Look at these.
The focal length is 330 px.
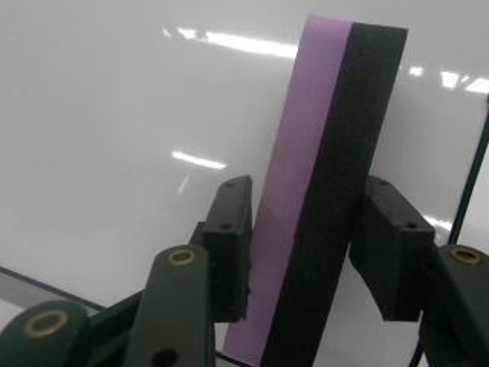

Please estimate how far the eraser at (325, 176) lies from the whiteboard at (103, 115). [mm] 124 mm.
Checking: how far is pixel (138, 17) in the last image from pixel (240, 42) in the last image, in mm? 52 mm.
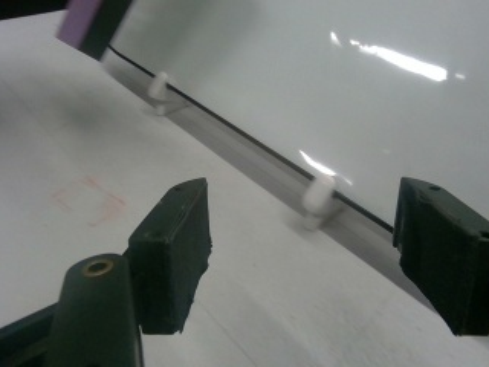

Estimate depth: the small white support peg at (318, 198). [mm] 181 mm.
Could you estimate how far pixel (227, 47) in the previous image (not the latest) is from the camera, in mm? 146 mm.
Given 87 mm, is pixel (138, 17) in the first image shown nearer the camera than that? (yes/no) No.
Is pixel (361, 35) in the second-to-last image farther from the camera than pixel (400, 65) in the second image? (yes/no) No.
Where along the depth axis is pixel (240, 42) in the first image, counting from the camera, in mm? 144 mm.
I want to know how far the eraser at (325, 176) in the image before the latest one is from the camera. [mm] 84 mm.
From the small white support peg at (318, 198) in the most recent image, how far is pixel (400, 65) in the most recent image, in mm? 82 mm.
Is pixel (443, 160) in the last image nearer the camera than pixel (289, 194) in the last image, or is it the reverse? Pixel (443, 160) in the last image.
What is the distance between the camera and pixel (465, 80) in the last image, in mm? 148 mm.
